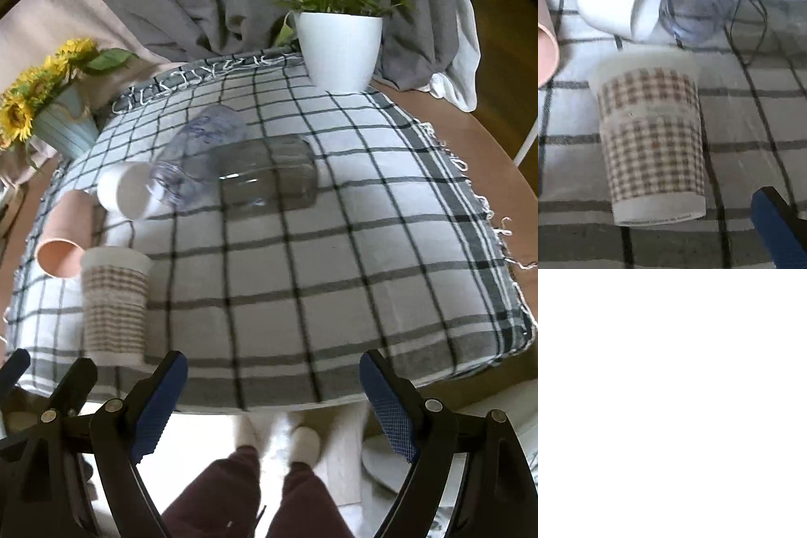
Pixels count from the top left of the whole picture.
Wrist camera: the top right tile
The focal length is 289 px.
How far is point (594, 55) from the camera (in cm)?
25.2
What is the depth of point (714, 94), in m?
0.232
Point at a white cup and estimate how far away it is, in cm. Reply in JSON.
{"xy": [621, 5], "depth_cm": 22.2}
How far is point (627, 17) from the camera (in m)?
0.224
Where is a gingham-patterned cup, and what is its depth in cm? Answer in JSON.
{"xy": [653, 139], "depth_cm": 14.7}
